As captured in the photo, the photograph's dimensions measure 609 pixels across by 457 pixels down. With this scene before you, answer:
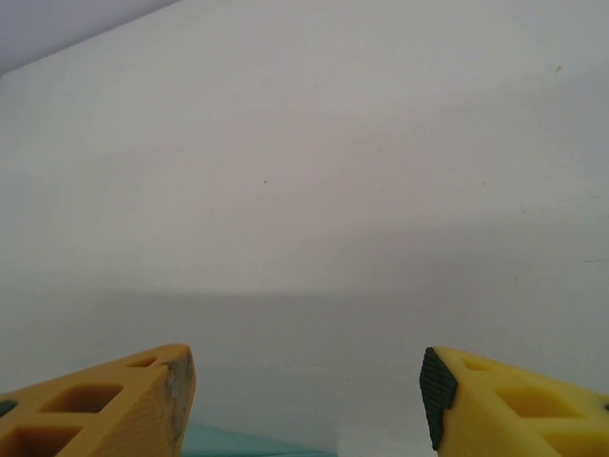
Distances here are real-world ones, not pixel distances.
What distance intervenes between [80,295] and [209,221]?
0.121 meters

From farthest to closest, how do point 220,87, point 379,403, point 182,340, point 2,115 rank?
point 2,115, point 220,87, point 182,340, point 379,403

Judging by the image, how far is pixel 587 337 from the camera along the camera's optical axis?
0.149 metres

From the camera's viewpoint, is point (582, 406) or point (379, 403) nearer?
point (582, 406)

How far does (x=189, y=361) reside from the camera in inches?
3.63

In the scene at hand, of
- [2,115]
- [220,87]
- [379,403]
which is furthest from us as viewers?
[2,115]

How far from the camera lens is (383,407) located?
167 millimetres

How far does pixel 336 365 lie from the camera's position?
0.603 feet

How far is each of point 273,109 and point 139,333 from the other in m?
0.191

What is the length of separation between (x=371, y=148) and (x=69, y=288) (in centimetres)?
25.7

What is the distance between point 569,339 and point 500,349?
27 mm

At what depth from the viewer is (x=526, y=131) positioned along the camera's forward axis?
0.202 m

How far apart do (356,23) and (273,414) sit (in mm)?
297

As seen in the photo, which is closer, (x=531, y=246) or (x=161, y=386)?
(x=161, y=386)

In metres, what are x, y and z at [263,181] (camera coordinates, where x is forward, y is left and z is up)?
(0.264, 0.031, 0.033)

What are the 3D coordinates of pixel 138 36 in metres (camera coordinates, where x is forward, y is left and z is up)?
(0.480, 0.219, 0.249)

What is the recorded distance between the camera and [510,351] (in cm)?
15.7

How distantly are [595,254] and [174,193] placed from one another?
0.272 meters

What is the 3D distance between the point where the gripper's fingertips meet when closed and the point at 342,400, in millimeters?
95

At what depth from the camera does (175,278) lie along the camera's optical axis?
0.832ft

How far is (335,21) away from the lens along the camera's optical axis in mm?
321

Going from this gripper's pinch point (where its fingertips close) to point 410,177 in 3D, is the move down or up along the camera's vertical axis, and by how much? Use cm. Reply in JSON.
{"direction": "up", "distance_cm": 6.5}

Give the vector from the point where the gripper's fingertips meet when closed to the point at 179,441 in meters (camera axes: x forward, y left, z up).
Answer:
(-0.007, 0.031, -0.014)

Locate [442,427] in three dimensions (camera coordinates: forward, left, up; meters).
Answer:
(0.082, -0.030, -0.045)

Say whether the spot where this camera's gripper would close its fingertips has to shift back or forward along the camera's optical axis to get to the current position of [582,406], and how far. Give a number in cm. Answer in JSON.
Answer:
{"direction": "back", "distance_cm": 3.0}

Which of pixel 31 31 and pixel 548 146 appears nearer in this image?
pixel 548 146

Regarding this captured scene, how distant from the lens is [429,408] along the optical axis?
0.090 meters
